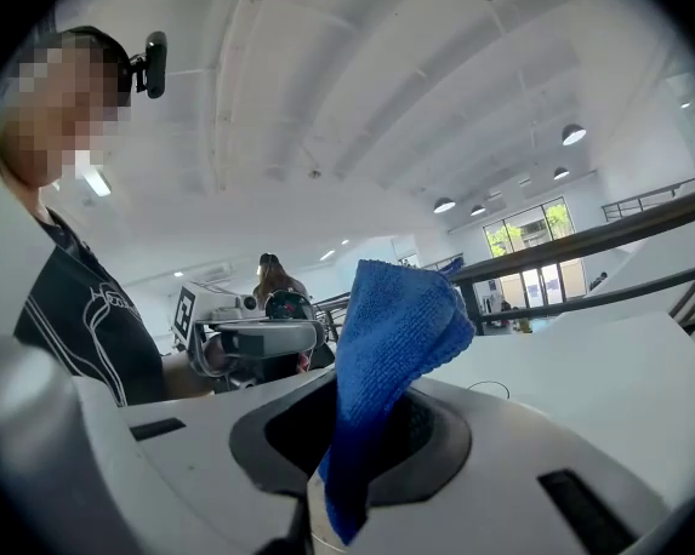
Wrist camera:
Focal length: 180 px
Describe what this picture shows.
A wide-angle view of a bright indoor space with a curved white ceiling, showing a blue cloth in front, a person in a dark top on the left, another person with long hair further back, and dark railings on the right.
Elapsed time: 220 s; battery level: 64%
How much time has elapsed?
The elapsed time is 220 s.
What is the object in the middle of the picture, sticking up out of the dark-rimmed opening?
A blue cloth
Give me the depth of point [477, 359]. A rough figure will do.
0.5 metres.
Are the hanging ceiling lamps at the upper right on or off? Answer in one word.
On
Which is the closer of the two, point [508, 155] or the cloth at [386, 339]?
The cloth at [386, 339].
